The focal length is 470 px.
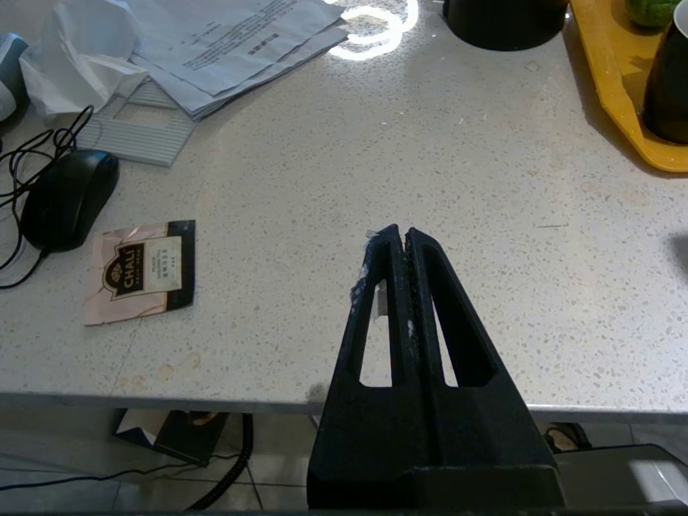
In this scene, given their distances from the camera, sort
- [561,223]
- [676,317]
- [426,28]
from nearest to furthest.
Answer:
[676,317]
[561,223]
[426,28]

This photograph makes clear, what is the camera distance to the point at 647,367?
0.314 m

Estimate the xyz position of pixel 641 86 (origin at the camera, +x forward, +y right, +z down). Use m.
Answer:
(0.447, 0.294, -0.170)

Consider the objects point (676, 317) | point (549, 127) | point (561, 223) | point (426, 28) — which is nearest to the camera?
point (676, 317)

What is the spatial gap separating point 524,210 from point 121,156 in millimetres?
404

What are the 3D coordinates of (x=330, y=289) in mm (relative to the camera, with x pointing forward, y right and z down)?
(377, -11, 26)

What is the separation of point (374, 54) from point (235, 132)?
0.599ft

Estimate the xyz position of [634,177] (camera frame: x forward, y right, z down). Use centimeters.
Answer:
(39.7, 25.6, -7.1)

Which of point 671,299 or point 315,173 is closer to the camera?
point 671,299

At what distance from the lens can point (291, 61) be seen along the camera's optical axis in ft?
1.741

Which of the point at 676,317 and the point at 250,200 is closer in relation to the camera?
the point at 676,317

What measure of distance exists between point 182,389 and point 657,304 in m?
0.363

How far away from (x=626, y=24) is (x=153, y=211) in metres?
0.541

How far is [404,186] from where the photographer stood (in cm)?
42.4

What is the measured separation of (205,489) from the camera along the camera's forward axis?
1.157 meters

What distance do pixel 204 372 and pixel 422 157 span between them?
0.889ft

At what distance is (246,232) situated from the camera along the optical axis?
0.419 metres

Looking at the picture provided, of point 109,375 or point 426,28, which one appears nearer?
point 109,375

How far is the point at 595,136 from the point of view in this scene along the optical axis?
42.7cm

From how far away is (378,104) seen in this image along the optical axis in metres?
0.485

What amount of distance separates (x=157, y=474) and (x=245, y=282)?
1.045m

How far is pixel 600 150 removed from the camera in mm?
418

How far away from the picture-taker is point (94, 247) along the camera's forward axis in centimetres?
42.9
